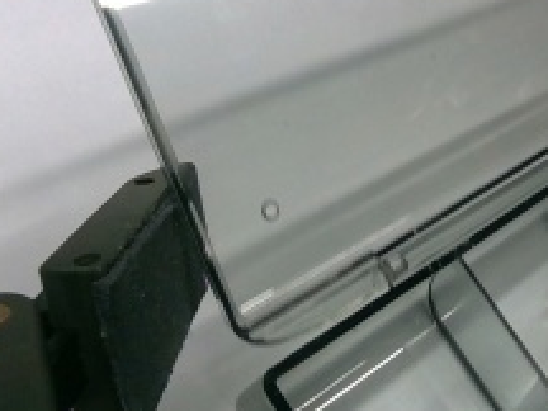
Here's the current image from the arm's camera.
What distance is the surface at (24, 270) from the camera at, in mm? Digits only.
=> 134
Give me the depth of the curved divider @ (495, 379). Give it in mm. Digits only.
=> 141
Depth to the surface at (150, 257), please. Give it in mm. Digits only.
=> 76
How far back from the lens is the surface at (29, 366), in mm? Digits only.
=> 58
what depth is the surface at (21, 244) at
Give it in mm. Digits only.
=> 136
